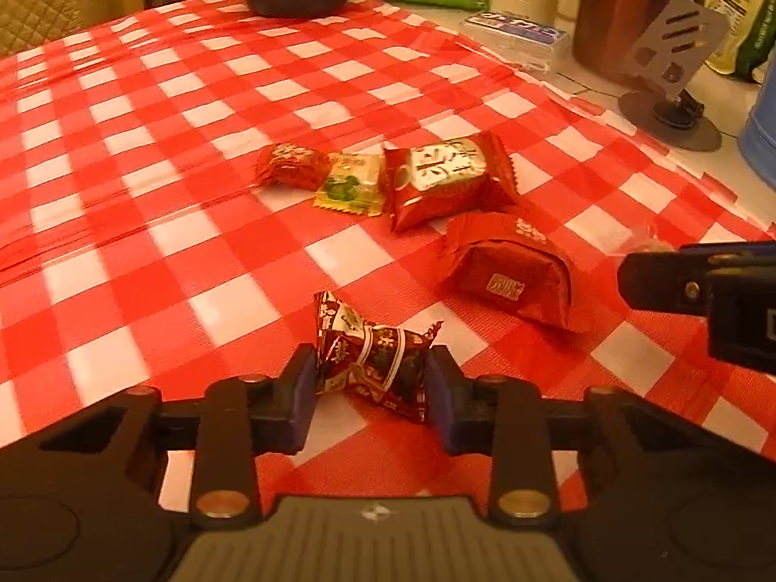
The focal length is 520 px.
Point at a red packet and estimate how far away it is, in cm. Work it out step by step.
Pixel: (497, 259)
Edges: (505, 310), (537, 230)
Size in pixels = sqrt((537 - 505)^2 + (310 - 230)^2) = 86 px
Physical size ≈ 3.4 cm
Distance from the camera = focal length * physical size / size in pixels = 520 * 3.4 / 86 = 20.6 cm
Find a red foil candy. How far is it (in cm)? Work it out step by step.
Pixel: (466, 172)
Edges: (391, 189), (513, 169)
Size in pixels = sqrt((513 - 391)^2 + (189 - 169)^2) = 124 px
Physical size ≈ 6.0 cm
Distance from the camera = focal length * physical size / size in pixels = 520 * 6.0 / 124 = 25.2 cm
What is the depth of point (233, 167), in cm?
27.1
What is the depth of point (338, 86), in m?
0.35
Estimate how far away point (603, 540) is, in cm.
4.9
